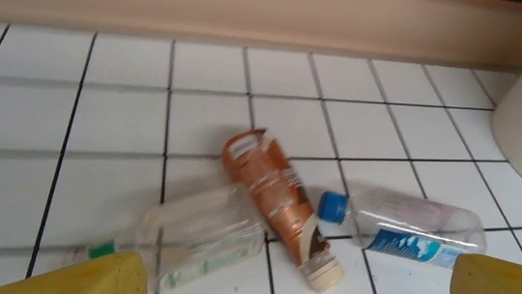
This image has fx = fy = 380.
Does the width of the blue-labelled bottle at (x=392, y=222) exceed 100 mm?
No.
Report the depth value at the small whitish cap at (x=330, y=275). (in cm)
33.5 cm.
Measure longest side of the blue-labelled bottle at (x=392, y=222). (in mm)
164 mm.
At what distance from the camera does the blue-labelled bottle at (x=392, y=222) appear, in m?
0.385 m.
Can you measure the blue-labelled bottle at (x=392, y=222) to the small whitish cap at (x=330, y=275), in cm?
9.1 cm.
